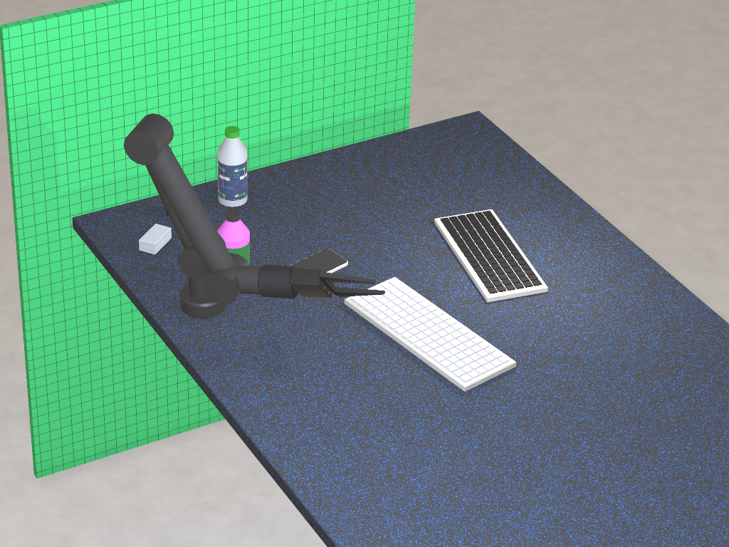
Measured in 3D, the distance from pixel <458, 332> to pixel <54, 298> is 1.22 m.
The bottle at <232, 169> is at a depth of 4.40 m.
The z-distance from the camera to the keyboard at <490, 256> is 4.29 m.
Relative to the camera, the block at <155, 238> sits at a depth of 4.29 m.
